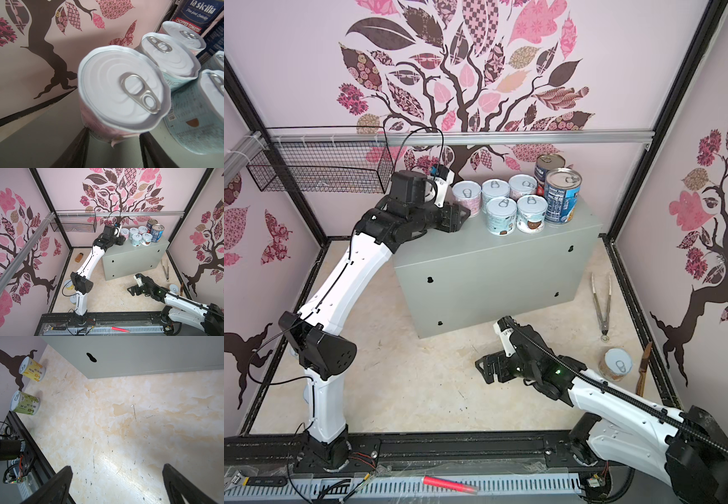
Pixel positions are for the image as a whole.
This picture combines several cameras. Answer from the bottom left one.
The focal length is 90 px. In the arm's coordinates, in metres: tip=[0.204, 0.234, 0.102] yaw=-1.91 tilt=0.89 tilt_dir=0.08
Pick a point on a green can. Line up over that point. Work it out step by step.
Green can: pixel (25, 402)
Spot straight below the gripper: (138, 460)
Gap right in the image: about -0.388 m
Gap up in the image: about 0.171 m
Image right, in the arm's axes = (cos(yaw), sin(yaw)) = (cos(-1.91), sin(-1.91)) = (-0.333, -0.943)
Image up, in the arm's axes = (-sin(yaw), cos(yaw)) = (0.943, -0.333)
Move = gap right * image right + gap up * image up = -0.388 * (-0.333, -0.943) + 0.171 * (0.943, -0.333) = (0.290, 0.309) m
Goal = tip + move = (0.204, 0.234) + (0.290, 0.309) = (0.494, 0.543) m
Distance to move = sqrt(0.290^2 + 0.309^2) = 0.424 m
Lined up to begin with (within 0.02 m)? 0.424 >= 0.02, so no
